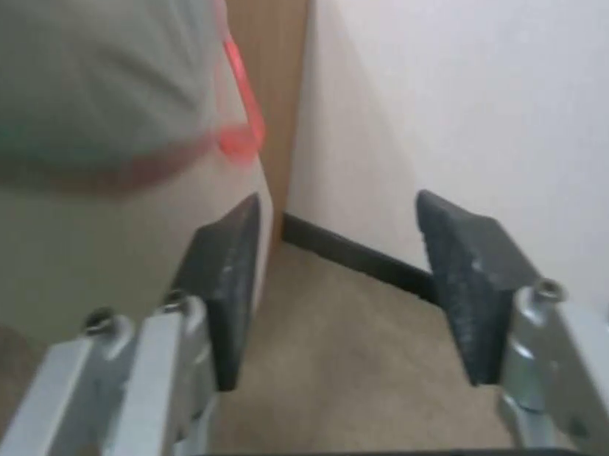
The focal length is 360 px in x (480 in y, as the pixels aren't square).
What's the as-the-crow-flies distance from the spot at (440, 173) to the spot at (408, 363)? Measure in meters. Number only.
0.27

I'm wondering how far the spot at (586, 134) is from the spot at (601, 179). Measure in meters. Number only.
0.07

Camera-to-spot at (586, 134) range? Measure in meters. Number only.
0.54

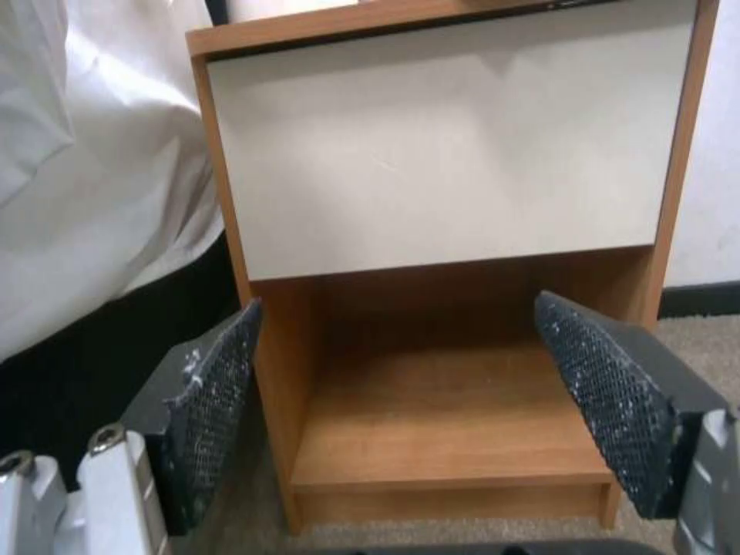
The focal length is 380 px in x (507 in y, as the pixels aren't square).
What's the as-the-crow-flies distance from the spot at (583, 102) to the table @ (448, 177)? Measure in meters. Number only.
0.11

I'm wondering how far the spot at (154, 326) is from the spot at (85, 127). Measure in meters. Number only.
0.17

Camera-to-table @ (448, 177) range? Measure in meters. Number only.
0.32

